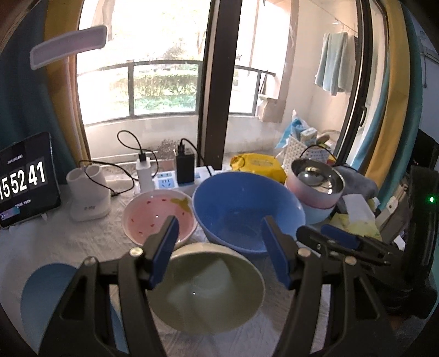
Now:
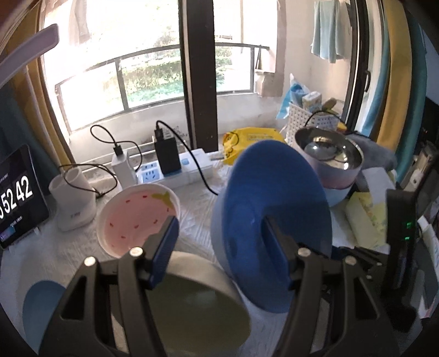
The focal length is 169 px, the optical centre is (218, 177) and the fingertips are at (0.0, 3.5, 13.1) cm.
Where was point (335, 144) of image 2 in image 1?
[322, 174]
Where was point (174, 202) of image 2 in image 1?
[191, 207]
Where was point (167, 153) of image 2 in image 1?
[185, 166]
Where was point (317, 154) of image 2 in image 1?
[307, 180]
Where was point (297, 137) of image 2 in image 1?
[293, 165]
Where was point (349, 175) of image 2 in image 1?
[332, 198]
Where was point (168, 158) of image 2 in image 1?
[184, 170]
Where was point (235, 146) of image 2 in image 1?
[241, 168]
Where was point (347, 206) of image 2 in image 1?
[329, 223]
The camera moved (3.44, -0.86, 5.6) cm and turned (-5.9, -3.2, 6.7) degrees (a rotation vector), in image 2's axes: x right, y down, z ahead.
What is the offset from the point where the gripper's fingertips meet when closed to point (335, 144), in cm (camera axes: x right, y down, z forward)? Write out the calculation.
In image 1: (322, 174)
Lens distortion: too large to triangulate
Estimated depth ≈ 22.5 cm
Right of the camera ≈ 19.2 cm
Down from the camera ≈ -5.3 cm
Offset = (right, down, depth) - fingertips = (19.2, -5.3, 22.5) - (0.0, 3.5, 13.1) = (19.2, -8.8, 9.4) cm
Between the fingers? no
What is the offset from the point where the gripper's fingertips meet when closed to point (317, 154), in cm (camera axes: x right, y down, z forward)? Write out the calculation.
In image 1: (307, 180)
Lens distortion: too large to triangulate
Estimated depth ≈ 22.9 cm
Right of the camera ≈ 15.4 cm
Down from the camera ≈ -3.6 cm
Offset = (right, down, depth) - fingertips = (15.4, -3.6, 22.9) - (0.0, 3.5, 13.1) = (15.4, -7.1, 9.8) cm
Between the fingers? no
